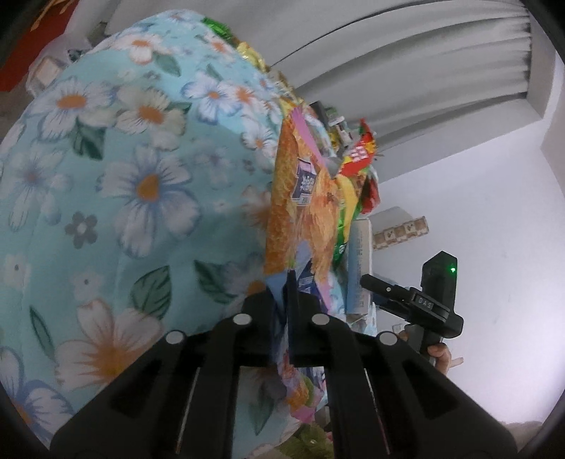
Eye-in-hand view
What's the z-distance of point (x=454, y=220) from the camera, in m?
1.59 m
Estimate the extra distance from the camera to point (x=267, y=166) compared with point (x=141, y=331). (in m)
0.16 m
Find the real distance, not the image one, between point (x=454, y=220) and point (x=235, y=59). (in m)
2.15 m
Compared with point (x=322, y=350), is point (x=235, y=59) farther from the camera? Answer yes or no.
yes
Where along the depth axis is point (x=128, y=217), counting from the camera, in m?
0.10 m
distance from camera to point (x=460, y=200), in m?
1.58 m
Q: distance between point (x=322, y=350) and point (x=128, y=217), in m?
0.11 m
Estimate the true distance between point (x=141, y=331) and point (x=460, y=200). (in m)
2.34 m
